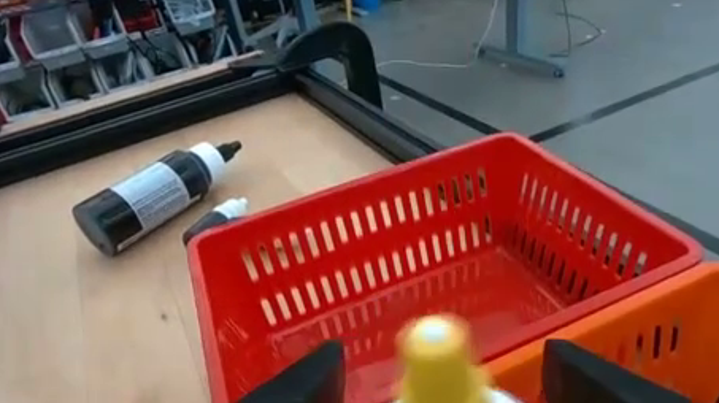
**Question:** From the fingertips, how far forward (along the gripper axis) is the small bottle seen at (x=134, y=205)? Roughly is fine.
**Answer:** 0.20 m

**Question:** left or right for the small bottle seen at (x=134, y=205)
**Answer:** Left

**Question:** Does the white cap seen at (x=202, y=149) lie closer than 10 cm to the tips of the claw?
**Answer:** No

